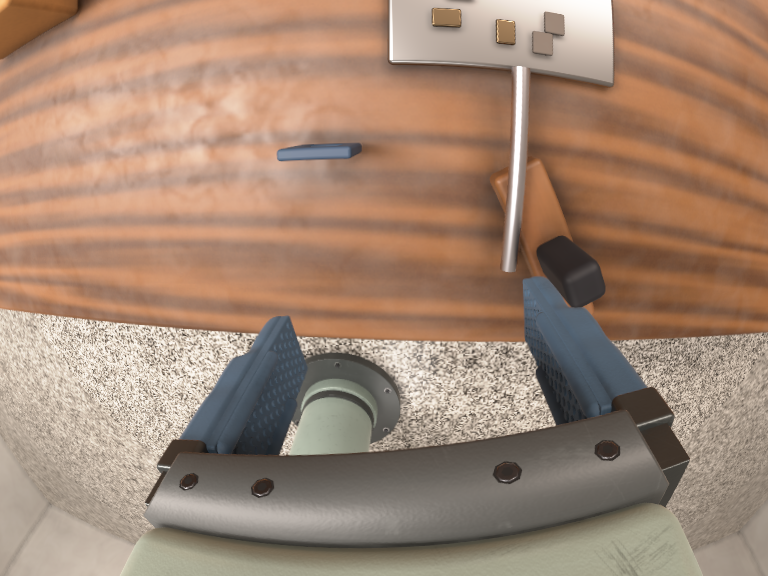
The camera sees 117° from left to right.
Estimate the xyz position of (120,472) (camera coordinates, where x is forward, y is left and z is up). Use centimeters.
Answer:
(198.1, 185.7, -130.0)

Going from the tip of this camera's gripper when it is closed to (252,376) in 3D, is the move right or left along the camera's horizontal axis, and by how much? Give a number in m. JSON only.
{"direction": "left", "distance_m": 0.053}

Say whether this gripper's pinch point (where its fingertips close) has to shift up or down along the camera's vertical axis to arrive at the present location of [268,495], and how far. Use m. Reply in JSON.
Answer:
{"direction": "down", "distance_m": 0.021}

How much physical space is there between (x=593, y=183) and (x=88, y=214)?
0.594 metres

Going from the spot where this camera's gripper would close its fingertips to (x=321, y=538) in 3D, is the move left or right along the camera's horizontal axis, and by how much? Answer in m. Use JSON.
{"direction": "left", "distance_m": 0.020}

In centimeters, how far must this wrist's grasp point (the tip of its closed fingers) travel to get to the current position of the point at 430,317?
25.5

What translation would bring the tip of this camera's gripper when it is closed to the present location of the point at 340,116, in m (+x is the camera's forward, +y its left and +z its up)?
(0.171, 0.050, 0.175)

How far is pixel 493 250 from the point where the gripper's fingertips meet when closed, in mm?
244

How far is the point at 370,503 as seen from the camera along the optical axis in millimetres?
54

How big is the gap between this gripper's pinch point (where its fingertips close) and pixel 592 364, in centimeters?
8.0

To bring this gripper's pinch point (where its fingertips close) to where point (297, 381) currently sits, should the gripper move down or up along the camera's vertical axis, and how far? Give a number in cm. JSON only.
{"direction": "down", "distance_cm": 2.2}

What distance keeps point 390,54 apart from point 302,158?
12.6 centimetres

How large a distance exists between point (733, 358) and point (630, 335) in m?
1.762

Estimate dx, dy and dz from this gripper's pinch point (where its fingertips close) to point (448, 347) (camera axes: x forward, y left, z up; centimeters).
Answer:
(120.1, -22.6, -20.1)

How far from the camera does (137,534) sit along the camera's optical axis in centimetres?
246.4

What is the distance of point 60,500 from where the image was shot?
2543mm

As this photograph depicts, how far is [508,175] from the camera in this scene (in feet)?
0.982

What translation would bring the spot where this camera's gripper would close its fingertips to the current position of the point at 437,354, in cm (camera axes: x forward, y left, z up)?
(121.6, -18.7, -22.9)

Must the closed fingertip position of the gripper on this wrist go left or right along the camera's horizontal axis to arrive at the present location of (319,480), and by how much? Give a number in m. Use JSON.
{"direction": "left", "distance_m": 0.021}

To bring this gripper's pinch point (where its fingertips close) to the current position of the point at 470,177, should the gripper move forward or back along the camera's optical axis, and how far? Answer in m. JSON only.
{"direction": "forward", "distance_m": 0.187}
